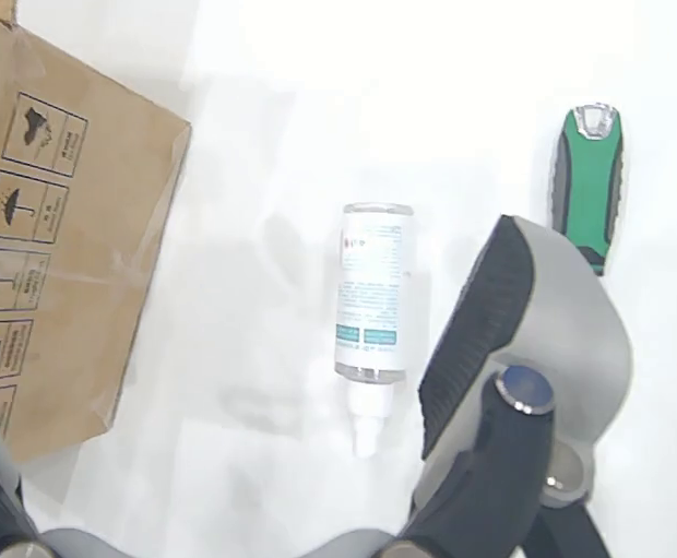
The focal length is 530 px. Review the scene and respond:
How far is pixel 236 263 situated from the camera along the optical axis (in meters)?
0.357

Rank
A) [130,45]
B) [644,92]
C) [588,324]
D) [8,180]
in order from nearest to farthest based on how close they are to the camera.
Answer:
[588,324], [8,180], [644,92], [130,45]

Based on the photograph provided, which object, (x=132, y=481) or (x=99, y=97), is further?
(x=132, y=481)

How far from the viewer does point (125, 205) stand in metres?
0.316

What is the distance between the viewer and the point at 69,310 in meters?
0.295

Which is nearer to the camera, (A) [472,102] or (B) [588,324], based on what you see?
(B) [588,324]

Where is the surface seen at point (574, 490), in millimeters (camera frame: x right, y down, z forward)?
(34, 31, 89)

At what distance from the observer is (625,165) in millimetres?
294

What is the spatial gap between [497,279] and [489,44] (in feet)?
0.838

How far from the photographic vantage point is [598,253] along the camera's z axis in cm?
27.9

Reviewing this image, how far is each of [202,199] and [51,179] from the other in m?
0.125

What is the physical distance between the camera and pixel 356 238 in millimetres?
316

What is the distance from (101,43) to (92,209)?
0.609ft

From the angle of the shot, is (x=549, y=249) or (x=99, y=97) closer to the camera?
(x=549, y=249)

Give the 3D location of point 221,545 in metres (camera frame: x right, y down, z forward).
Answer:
(-0.078, 0.173, 0.360)

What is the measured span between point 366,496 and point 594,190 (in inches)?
8.18

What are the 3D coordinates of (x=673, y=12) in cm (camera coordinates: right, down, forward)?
(17.5, -13.7, 28.5)

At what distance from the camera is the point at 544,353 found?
8.8 centimetres

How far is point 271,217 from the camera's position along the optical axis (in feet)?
1.148

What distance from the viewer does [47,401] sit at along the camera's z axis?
0.301 metres

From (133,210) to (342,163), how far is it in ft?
0.451

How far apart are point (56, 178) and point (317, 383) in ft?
0.642

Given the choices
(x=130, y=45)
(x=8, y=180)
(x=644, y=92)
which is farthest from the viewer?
(x=130, y=45)
